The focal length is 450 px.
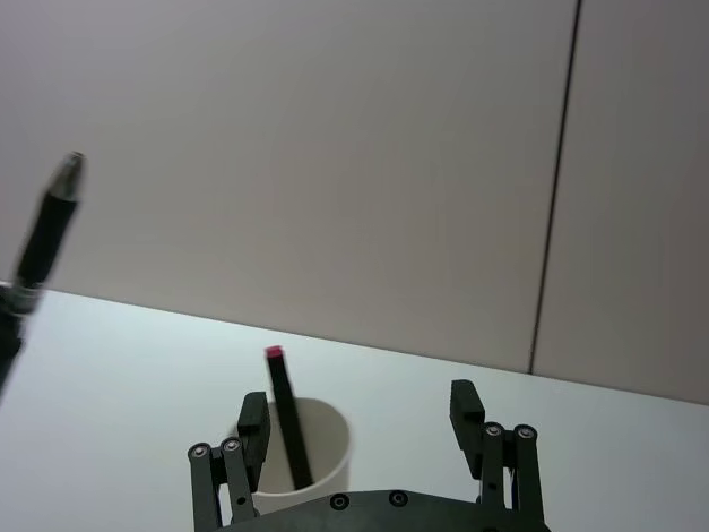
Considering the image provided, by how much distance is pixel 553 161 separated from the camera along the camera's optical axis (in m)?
0.411

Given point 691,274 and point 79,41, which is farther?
point 79,41

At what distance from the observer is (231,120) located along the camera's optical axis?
0.492m

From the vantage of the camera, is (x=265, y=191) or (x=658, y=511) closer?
(x=658, y=511)

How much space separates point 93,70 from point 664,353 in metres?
0.705

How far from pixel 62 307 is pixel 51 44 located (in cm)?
36.4

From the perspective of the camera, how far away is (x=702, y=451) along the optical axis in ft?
1.324

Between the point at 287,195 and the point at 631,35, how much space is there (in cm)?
35.2

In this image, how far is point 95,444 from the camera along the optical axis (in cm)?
43.7

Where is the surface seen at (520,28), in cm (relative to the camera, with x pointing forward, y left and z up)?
(37.3, -13.9, 19.9)

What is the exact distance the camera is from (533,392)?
47.7 cm

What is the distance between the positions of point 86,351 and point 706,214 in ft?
2.281

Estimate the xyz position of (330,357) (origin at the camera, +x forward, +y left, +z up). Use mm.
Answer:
(547, 29, -112)

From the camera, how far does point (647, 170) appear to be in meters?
0.391

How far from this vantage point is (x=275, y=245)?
21.72 inches

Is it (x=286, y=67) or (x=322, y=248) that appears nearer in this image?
(x=286, y=67)

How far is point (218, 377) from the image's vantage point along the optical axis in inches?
20.50

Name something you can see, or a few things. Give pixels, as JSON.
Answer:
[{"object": "cup", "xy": [319, 445]}, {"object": "red cap", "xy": [286, 417]}]
